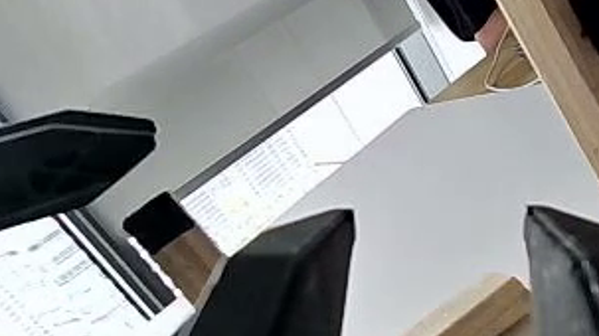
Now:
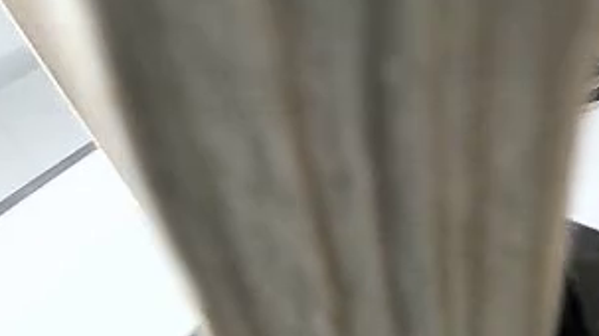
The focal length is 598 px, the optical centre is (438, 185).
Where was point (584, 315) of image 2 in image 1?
on the gripper
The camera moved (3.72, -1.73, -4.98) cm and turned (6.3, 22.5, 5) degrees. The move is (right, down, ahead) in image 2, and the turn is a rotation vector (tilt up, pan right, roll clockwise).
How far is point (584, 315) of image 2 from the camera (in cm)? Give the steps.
Match in image 1: it moves with the camera, so can't triangulate
Depth ≈ 6.6 cm
